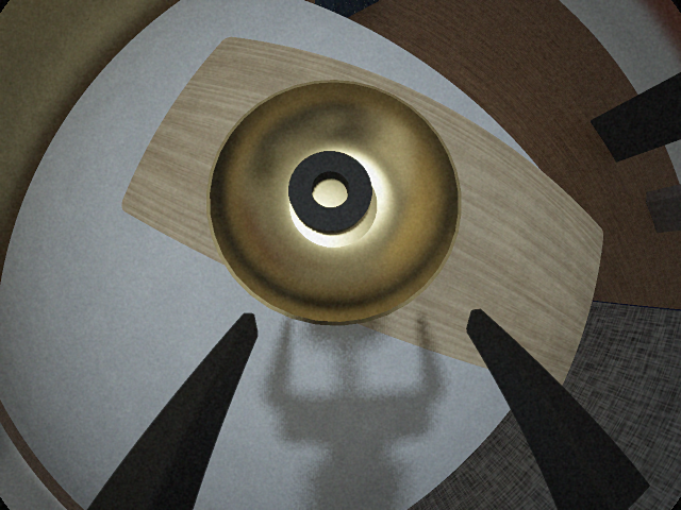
The image puts the bowl at 359,254 at a depth of 23.2 cm.
The image puts point 131,132 at a depth of 22.4 cm.
The image puts point 295,271 at a depth of 21.7 cm.
The image puts point 88,274 at a depth of 21.4 cm.
The image puts point 310,190 at a depth of 21.3 cm.
The image puts point 586,272 at a depth of 26.1 cm.
The distance from the bowl at 359,254 to point 437,238 is 7.1 cm.
Between point 437,238 and point 542,344, the one lying at greater depth is point 542,344.
